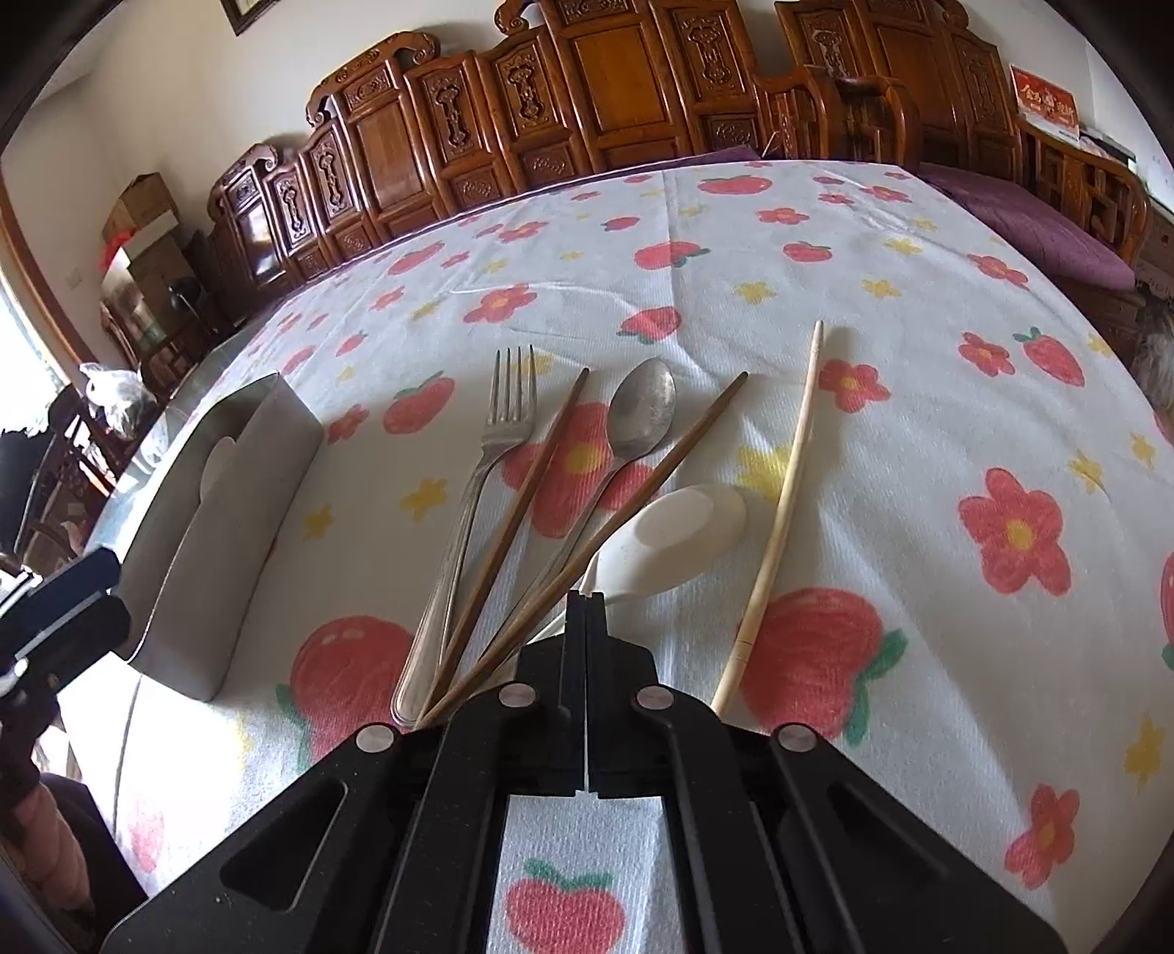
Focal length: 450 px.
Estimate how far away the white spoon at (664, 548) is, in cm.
13.9
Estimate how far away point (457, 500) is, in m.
0.19
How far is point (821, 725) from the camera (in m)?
0.10
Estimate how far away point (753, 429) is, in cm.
17.0
